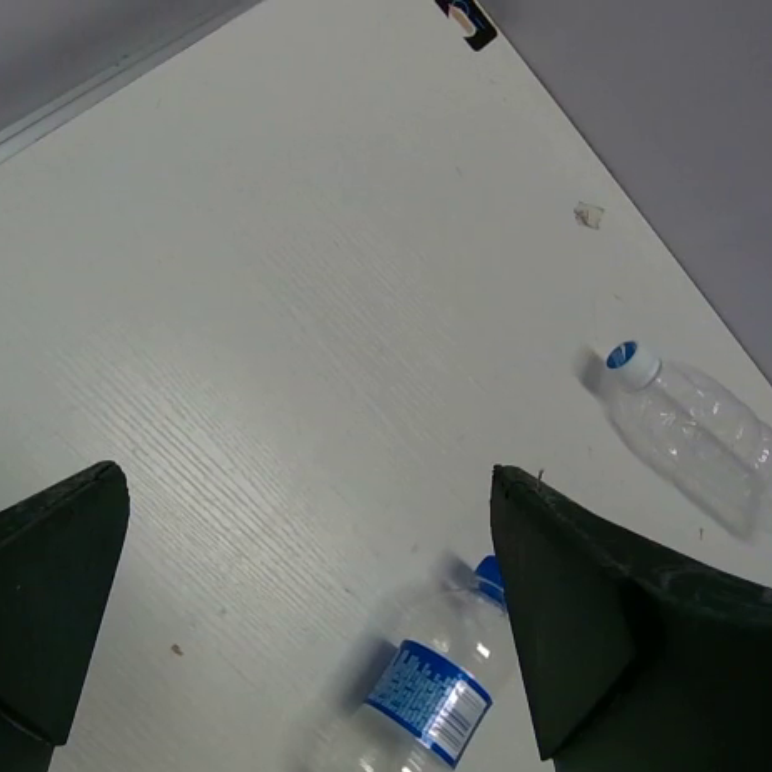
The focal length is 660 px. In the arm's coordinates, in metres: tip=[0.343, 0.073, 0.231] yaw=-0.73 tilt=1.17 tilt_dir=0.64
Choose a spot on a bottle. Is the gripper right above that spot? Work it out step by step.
Bottle: at (399, 749)
Spot straight below the gripper: (136, 527)
Error right in the picture ≈ 0.135 m
Error up in the picture ≈ -0.112 m
Picture right, in the arm's axes = (cos(yaw), sin(yaw)) = (cos(-0.73), sin(-0.73)) = (0.745, -0.667)
Picture up, in the arm's axes = (-sin(yaw), cos(yaw)) = (0.667, 0.745)
Move = error right * picture right + error up * picture up = 0.135 * (0.745, -0.667) + (-0.112) * (0.667, 0.745) = (0.026, -0.173) m
Target = tip + move = (0.343, 0.073) + (0.026, -0.173) = (0.369, -0.100) m
Length of the move = sqrt(0.026^2 + (-0.173)^2) = 0.175 m
Lined up (within 0.02 m)? 0.175 >= 0.02, so no
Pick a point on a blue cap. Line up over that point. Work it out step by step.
Blue cap: at (484, 574)
Spot straight below the gripper: (136, 527)
Error right in the picture ≈ 0.210 m
Error up in the picture ≈ -0.024 m
Picture right, in the arm's axes = (cos(yaw), sin(yaw)) = (cos(-0.73), sin(-0.73)) = (0.745, -0.667)
Picture up, in the arm's axes = (-sin(yaw), cos(yaw)) = (0.667, 0.745)
Move = error right * picture right + error up * picture up = 0.210 * (0.745, -0.667) + (-0.024) * (0.667, 0.745) = (0.140, -0.158) m
Target = tip + move = (0.343, 0.073) + (0.140, -0.158) = (0.483, -0.085) m
Length of the move = sqrt(0.140^2 + (-0.158)^2) = 0.211 m
Lined up before the move (within 0.02 m)? 0.211 >= 0.02, so no
